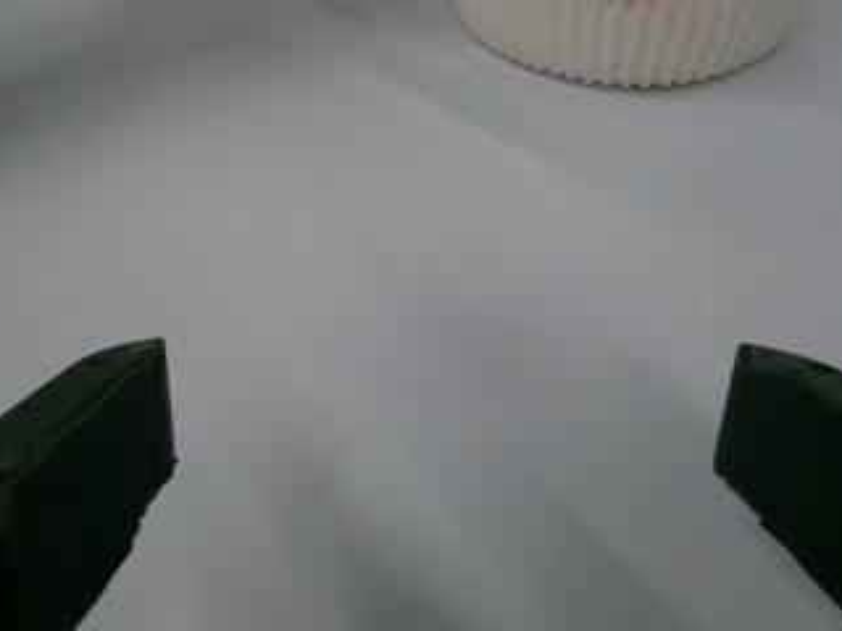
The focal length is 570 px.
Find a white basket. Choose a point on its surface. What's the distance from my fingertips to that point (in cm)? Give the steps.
Where the fingertips would meet: pixel (431, 348), depth: about 11.2 cm
White basket: pixel (614, 43), depth: about 21.0 cm
Forward = object depth - fingertip depth = 21.0 - 11.2 = 9.8 cm
Right of the fingertips: about 7.6 cm
Down from the fingertips: about -10.7 cm
Distance = sqrt(forward^2 + right^2 + down^2) = sqrt(9.8^2 + 7.6^2 + (-10.7)^2) = 16.4 cm
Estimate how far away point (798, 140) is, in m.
0.194
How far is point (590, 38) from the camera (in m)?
0.211
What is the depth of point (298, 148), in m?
0.229
